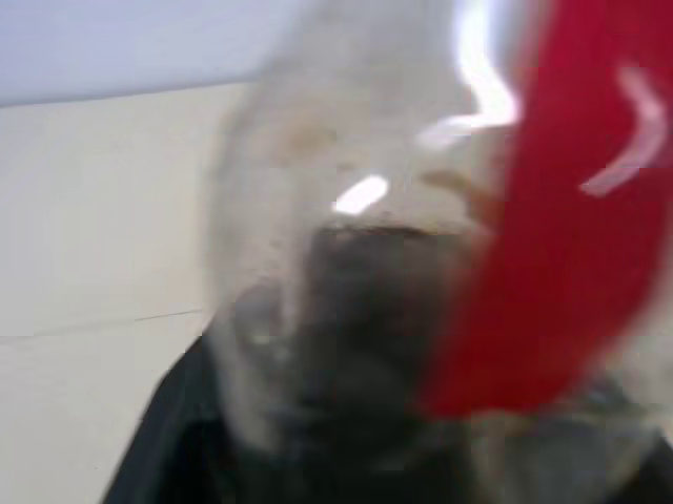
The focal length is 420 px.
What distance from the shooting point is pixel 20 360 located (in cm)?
17.2

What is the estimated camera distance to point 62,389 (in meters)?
0.159

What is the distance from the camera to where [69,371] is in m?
0.165

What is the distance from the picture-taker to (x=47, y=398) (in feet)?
0.511

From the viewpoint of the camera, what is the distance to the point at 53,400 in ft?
0.507
